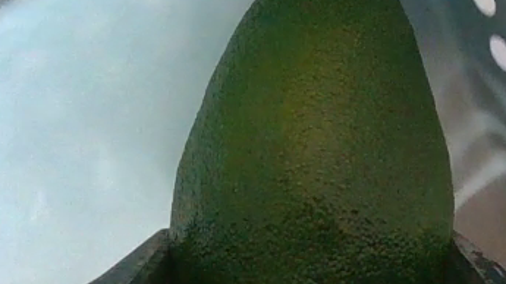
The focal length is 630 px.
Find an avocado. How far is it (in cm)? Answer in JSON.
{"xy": [313, 193], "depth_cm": 10.8}
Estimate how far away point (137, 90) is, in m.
0.145
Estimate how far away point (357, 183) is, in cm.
11.0
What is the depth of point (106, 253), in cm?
15.7
